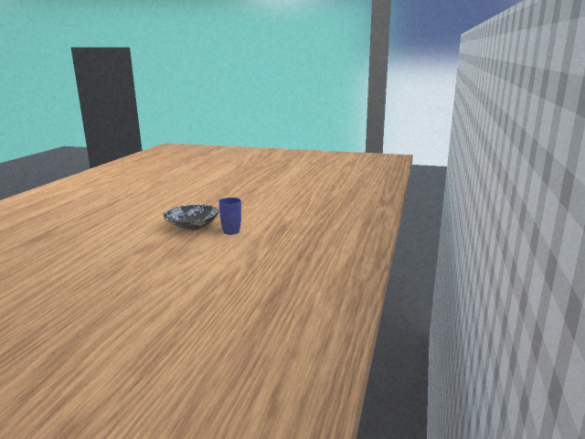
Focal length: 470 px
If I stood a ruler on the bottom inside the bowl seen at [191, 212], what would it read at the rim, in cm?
Approximately 3.3cm.
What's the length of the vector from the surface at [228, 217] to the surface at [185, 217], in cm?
Approximately 15.9cm.
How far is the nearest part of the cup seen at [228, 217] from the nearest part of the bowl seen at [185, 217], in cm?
Approximately 1.7cm.
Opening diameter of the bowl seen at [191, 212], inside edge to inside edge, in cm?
Approximately 12.2cm.
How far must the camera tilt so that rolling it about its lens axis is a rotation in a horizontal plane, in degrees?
Approximately 70°.
